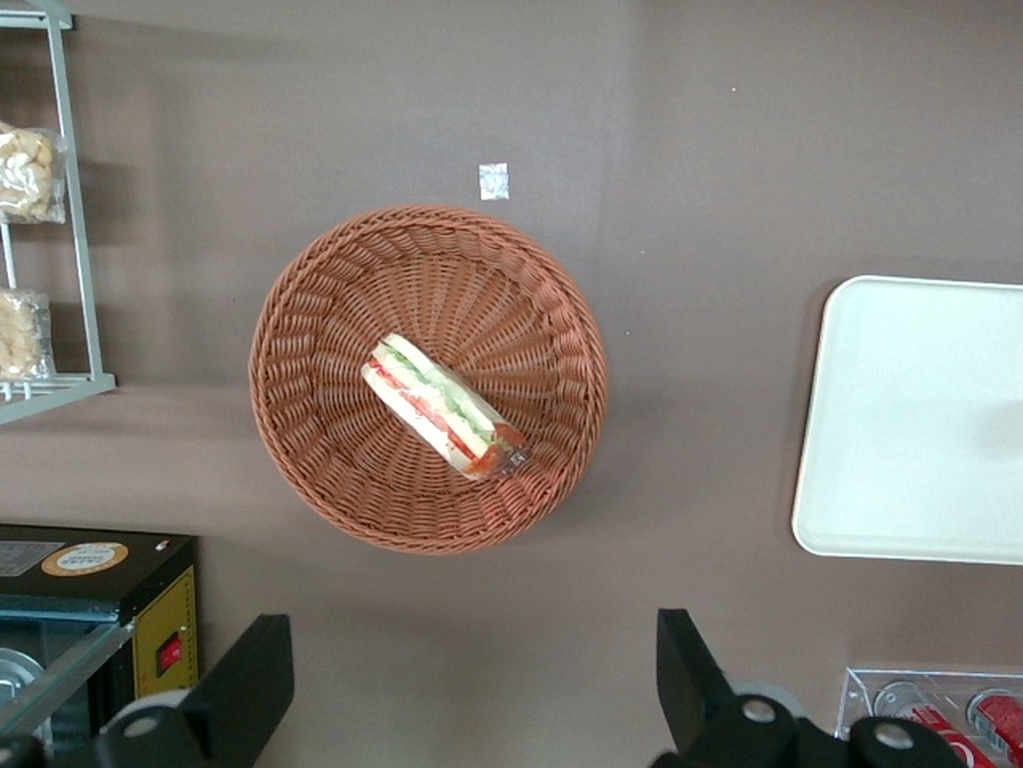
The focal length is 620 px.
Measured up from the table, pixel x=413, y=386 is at 78 mm.
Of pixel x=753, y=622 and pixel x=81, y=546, pixel x=81, y=546 is higher.
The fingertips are 412 mm off the table.
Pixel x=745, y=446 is 0 mm above the table.
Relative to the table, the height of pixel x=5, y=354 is 85 mm.
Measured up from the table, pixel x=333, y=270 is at 39 mm.
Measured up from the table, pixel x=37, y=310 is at 71 mm.
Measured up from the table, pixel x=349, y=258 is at 41 mm.
